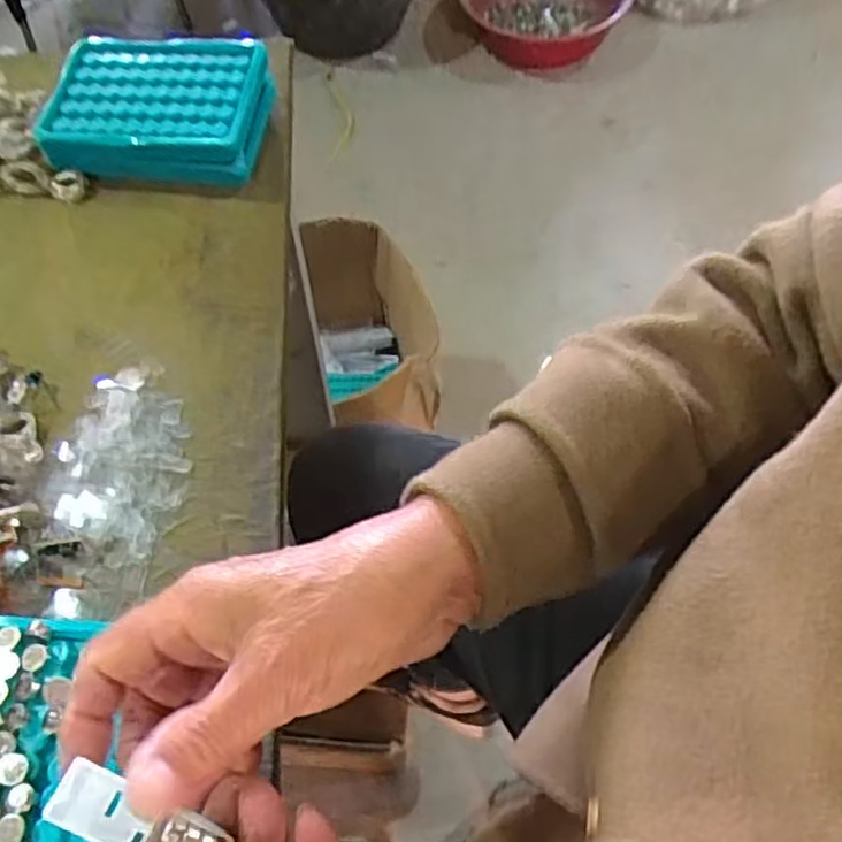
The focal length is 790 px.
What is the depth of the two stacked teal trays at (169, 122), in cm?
51.0
